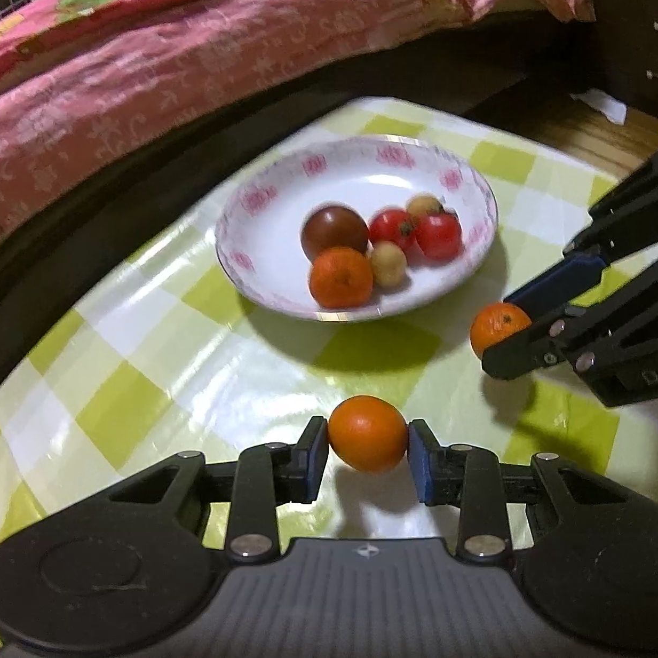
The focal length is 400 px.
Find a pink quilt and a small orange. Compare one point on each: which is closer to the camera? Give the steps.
Pink quilt: at (150, 71), depth: about 23.0 cm
Small orange: at (368, 433), depth: about 14.0 cm
Depths: 14.0 < 23.0
Answer: small orange
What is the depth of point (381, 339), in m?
0.224
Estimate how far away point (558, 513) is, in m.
0.065
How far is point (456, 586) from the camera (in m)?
0.050
